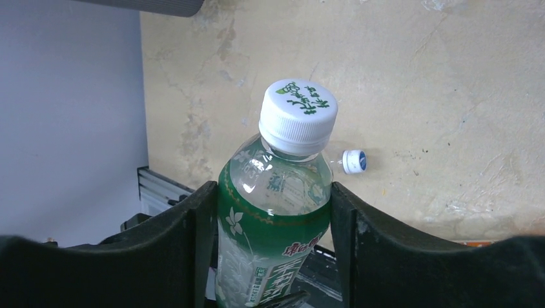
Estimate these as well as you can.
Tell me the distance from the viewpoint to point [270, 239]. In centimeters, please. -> approx. 12.4 centimeters
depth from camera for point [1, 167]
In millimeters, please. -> approx. 544 millimeters
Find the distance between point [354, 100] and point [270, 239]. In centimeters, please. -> approx. 30.0 centimeters
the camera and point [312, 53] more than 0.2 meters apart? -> yes
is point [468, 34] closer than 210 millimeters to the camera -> no
